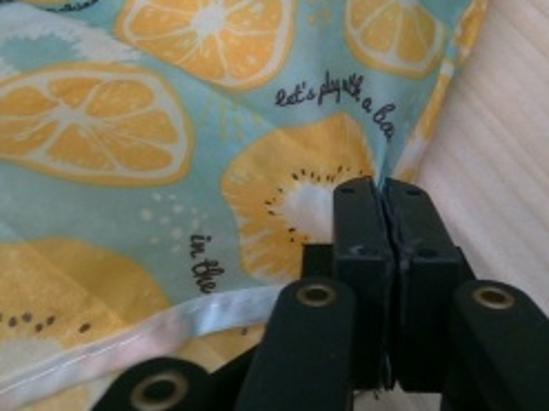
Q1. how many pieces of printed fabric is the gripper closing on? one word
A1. One

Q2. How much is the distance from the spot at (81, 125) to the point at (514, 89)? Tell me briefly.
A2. roughly 4.4 inches

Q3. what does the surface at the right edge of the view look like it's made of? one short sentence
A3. It looks like pale wood.

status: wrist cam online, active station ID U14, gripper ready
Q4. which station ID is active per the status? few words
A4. Station U14

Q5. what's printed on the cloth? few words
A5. Fruit slices and cursive lettering

